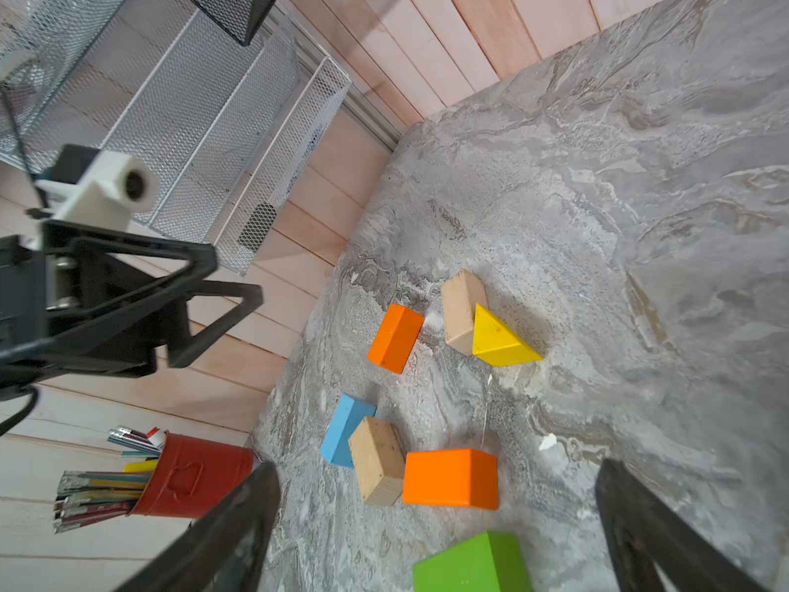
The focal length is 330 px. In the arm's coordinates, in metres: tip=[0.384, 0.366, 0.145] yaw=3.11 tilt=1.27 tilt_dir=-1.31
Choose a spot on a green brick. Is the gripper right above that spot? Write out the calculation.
Green brick: at (483, 566)
Spot straight below the gripper: (613, 527)
Error right in the picture ≈ -0.060 m
Error up in the picture ≈ -0.014 m
Picture right, in the arm's axes = (cos(yaw), sin(yaw)) = (cos(3.11), sin(3.11)) = (-1.000, 0.032)
Picture up, in the arm's axes = (-sin(yaw), cos(yaw)) = (-0.032, -1.000)
Move = error right × picture right + error up × picture up = -0.060 × (-1.000, 0.032) + (-0.014) × (-0.032, -1.000) = (0.060, 0.012) m
New position = tip + move = (0.384, 0.366) + (0.060, 0.012) = (0.444, 0.378) m
Distance to move = √(0.060² + 0.012²) = 0.061 m
Lined up (within 0.02 m)? 0.061 ≥ 0.02, so no
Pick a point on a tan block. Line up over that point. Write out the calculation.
Tan block: at (464, 290)
Spot straight below the gripper: (613, 527)
Error right in the picture ≈ -0.058 m
Error up in the picture ≈ 0.153 m
Picture right, in the arm's axes = (cos(yaw), sin(yaw)) = (cos(3.11), sin(3.11)) = (-1.000, 0.032)
Picture up, in the arm's axes = (-sin(yaw), cos(yaw)) = (-0.032, -1.000)
Move = error right × picture right + error up × picture up = -0.058 × (-1.000, 0.032) + 0.153 × (-0.032, -1.000) = (0.053, -0.155) m
New position = tip + move = (0.384, 0.366) + (0.053, -0.155) = (0.437, 0.211) m
Distance to move = √(0.053² + (-0.155)²) = 0.164 m
Lined up to begin with (within 0.02 m)? 0.164 ≥ 0.02, so no
